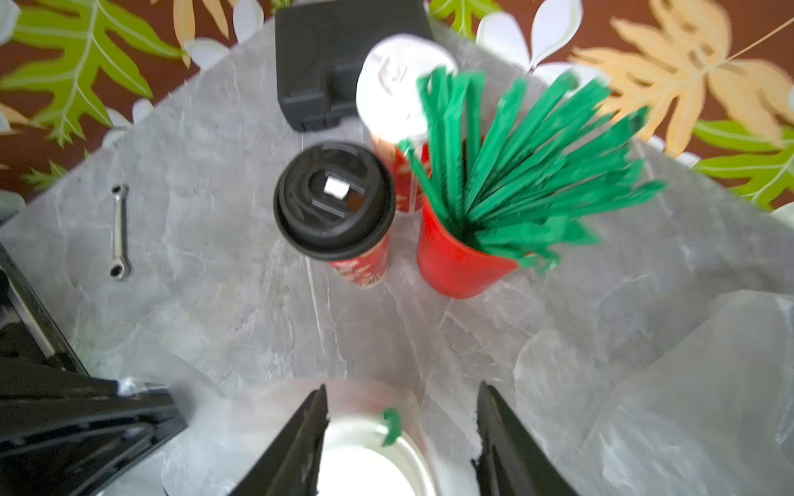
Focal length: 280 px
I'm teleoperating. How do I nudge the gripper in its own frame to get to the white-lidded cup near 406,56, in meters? Move 0.007 meters to the right, 0.117 meters up and 0.211 meters forward.
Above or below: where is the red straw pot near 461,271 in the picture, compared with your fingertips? In the picture, the red straw pot near 461,271 is above the fingertips.
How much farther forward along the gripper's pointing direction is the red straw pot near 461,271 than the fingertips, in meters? About 0.150 meters along the axis.
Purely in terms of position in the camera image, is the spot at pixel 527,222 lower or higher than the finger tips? In the camera image, the spot at pixel 527,222 appears higher than the finger tips.
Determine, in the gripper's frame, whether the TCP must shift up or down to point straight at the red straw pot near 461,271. In the end effector's frame, the vertical direction toward the red straw pot near 461,271 is down.
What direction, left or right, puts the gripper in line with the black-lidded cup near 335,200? Left.
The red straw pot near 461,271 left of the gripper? no
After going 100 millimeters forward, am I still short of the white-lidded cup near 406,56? yes
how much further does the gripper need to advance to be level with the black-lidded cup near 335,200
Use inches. Roughly 4.7 inches ahead of the tips.
